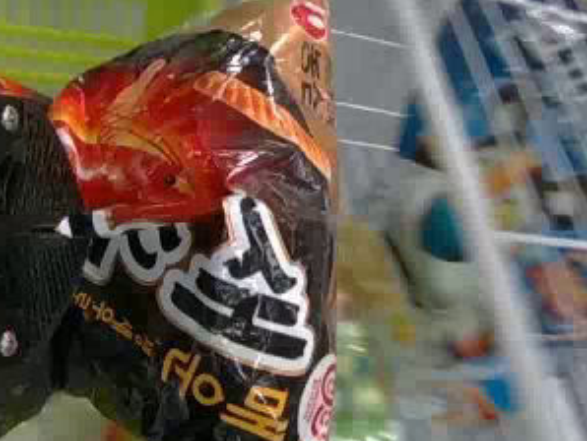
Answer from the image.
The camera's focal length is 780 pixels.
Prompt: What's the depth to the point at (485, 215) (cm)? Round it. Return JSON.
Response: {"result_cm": 28}

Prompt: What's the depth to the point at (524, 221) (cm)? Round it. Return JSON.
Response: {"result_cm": 46}

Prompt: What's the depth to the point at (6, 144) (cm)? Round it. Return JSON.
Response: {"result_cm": 15}

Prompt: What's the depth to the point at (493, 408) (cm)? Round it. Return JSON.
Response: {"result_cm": 51}

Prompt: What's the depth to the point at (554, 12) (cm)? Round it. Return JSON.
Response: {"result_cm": 48}

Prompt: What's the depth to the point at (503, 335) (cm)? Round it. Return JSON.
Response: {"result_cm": 26}

